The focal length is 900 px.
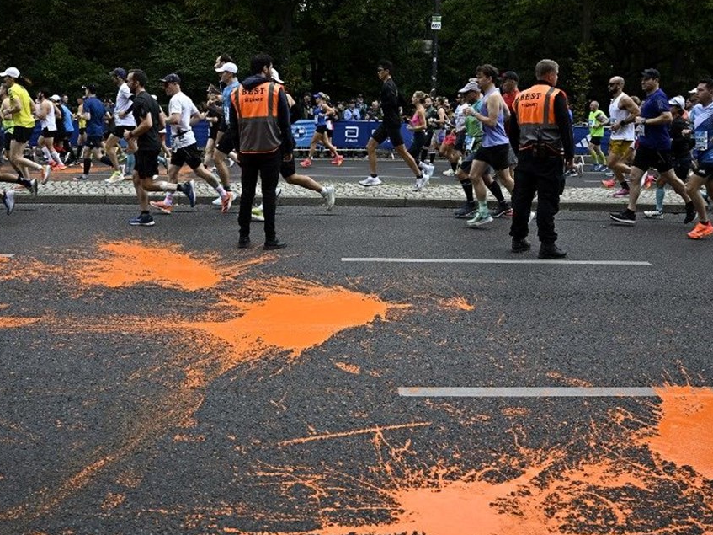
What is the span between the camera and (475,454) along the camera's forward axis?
13.8 ft

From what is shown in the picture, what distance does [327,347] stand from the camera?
5862 mm

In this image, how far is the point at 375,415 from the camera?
15.3 ft

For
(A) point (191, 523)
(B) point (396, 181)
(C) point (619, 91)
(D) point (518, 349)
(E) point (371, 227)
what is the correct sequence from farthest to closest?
(B) point (396, 181), (C) point (619, 91), (E) point (371, 227), (D) point (518, 349), (A) point (191, 523)

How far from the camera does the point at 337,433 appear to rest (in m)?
4.40

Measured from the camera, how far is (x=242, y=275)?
8.13m

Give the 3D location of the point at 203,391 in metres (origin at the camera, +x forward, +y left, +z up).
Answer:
(4.96, 0.85, -0.69)

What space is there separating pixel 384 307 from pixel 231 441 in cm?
291

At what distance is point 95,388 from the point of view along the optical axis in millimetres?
4988

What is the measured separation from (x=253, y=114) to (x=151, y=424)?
524cm

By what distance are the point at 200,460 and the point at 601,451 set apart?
1.86 metres

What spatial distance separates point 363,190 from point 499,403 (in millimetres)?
10246

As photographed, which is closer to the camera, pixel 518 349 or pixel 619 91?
pixel 518 349

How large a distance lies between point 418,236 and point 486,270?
7.30ft

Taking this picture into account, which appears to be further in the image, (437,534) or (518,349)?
(518,349)

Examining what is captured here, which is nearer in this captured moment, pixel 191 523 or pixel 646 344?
pixel 191 523

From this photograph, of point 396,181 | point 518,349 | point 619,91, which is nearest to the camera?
point 518,349

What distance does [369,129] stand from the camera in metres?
27.1

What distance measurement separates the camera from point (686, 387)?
5.24 metres

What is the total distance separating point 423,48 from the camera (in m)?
34.0

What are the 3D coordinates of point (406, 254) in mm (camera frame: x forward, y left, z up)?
(9359, -509, 130)

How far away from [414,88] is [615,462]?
38.2 meters

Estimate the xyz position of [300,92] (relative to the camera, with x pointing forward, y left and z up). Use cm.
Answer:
(3549, 222, 688)
